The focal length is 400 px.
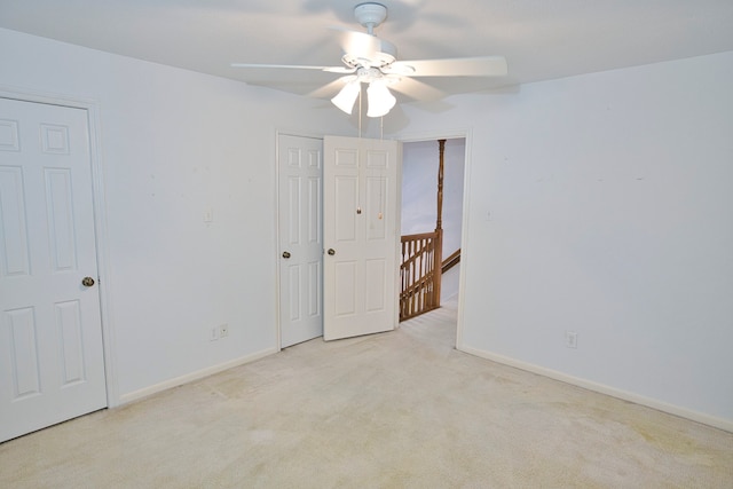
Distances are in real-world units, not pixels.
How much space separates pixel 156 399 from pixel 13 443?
0.74 meters

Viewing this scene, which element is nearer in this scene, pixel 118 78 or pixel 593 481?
pixel 593 481

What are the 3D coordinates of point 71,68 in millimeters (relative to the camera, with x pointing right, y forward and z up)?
(-1729, 2363, 1034)

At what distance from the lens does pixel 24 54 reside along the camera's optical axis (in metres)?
2.20

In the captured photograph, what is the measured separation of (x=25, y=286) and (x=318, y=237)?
2.19 metres

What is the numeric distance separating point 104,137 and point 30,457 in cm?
185

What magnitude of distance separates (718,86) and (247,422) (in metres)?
3.49

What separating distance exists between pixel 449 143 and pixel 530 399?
13.5ft

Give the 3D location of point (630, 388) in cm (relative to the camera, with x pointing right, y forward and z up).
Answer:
(185, 282, -101)

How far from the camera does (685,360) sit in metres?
2.60

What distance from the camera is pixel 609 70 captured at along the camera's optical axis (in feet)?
8.96

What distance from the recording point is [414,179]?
21.3ft

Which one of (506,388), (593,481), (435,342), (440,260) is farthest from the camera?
(440,260)

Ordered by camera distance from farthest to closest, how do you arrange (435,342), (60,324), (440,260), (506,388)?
(440,260)
(435,342)
(506,388)
(60,324)

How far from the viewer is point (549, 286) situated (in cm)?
315

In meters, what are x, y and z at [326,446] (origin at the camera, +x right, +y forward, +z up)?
(-0.22, 2.28, -1.14)

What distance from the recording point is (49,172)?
7.66ft

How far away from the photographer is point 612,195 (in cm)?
281

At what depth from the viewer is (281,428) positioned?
2.44m

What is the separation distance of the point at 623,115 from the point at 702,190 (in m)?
0.68

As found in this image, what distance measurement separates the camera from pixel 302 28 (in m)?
2.06

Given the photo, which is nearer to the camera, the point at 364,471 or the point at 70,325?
the point at 364,471
